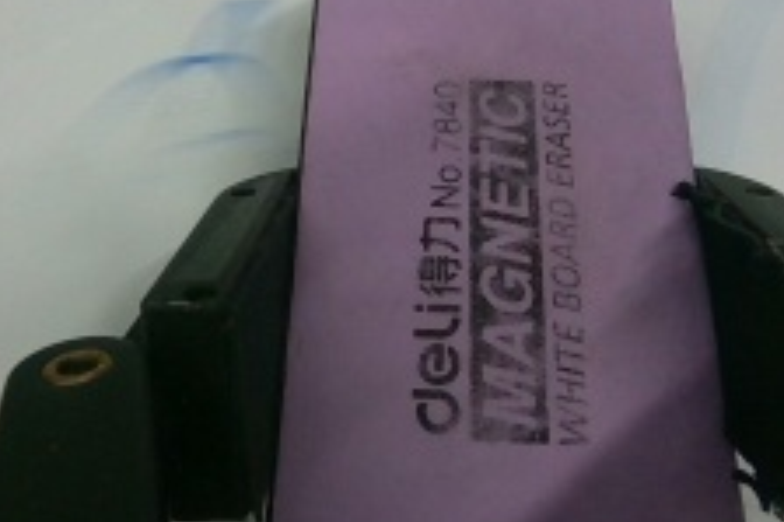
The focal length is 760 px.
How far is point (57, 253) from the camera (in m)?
0.120
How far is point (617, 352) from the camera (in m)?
0.079
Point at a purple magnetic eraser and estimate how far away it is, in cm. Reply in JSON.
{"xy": [505, 488], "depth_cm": 7.4}
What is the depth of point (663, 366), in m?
0.079
